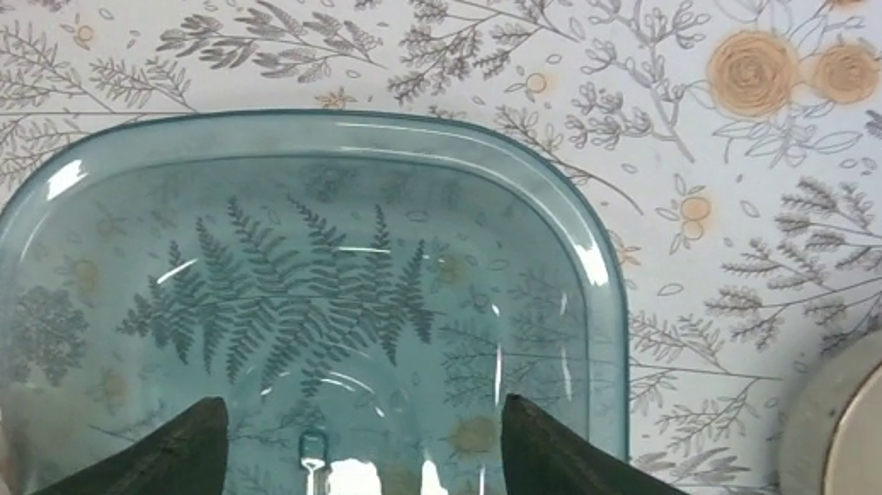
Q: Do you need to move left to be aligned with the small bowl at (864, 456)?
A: no
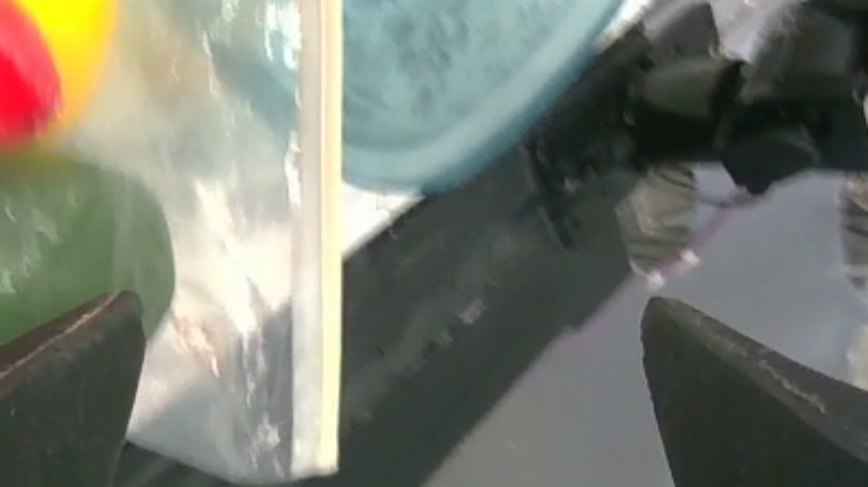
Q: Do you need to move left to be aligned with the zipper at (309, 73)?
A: yes
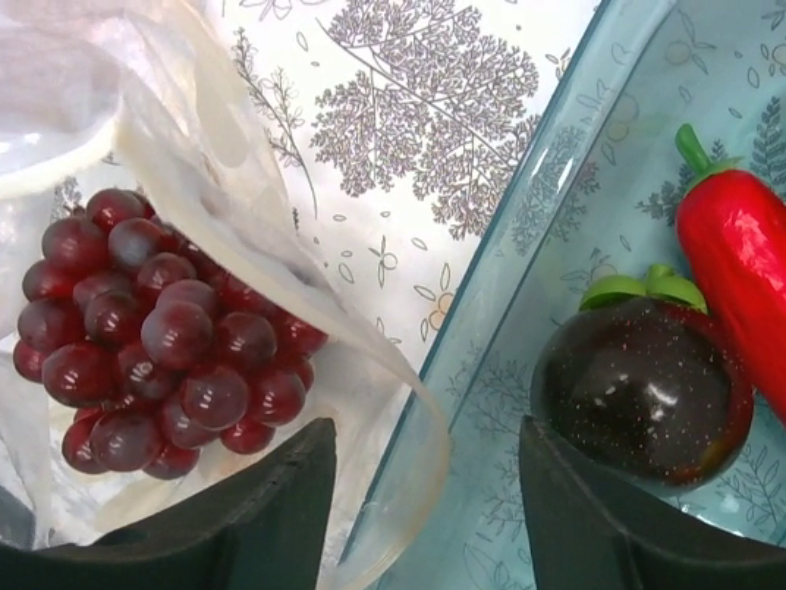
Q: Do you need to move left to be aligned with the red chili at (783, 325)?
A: no
